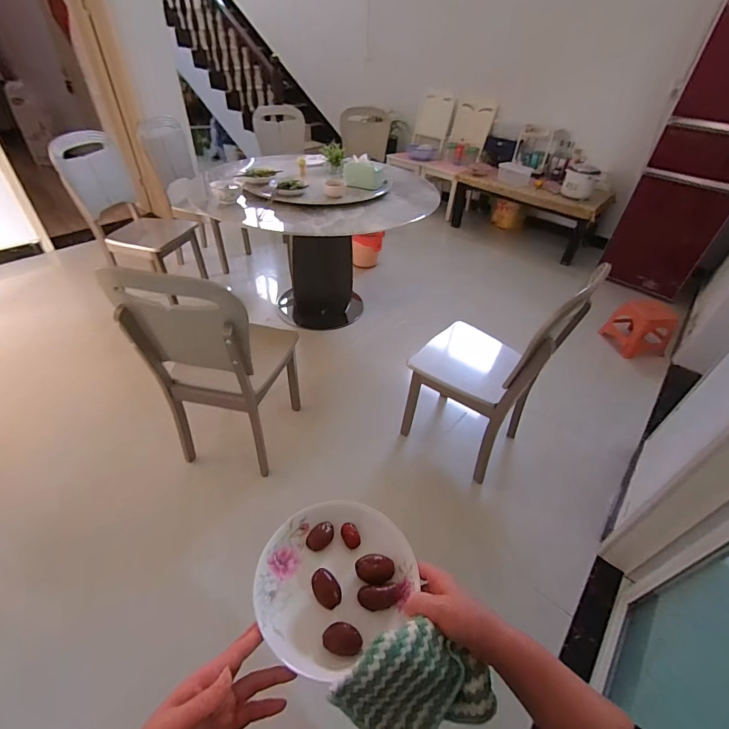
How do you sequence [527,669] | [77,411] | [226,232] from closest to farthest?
[527,669]
[77,411]
[226,232]

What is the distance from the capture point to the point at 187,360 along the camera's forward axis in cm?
114.4

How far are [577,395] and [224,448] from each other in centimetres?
169.9

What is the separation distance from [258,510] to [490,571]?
898 millimetres

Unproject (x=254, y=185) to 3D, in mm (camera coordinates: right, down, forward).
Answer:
(-485, -785, 1706)

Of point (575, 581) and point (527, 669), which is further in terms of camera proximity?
point (575, 581)

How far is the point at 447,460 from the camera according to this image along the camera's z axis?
5.335 ft

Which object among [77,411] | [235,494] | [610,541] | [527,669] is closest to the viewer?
[527,669]

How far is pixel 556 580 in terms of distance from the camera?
124.1cm

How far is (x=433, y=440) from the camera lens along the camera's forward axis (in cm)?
167.0

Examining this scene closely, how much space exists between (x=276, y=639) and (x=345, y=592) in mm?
81

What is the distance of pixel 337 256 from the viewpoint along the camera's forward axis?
6.769 feet

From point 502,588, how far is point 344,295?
64.31 inches

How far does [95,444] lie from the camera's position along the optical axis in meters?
1.818

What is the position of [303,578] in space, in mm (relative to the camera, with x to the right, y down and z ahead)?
(-69, 242, 418)

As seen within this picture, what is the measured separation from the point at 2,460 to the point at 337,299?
1.700 meters

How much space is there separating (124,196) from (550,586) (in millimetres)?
2693

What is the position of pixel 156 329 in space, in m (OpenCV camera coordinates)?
(-0.598, -0.098, 1.101)

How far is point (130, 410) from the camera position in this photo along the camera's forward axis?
196.2cm

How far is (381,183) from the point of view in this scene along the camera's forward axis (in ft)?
6.089

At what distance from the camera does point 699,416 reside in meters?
1.308

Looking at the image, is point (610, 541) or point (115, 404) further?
point (115, 404)

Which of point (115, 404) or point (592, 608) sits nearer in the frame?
point (592, 608)
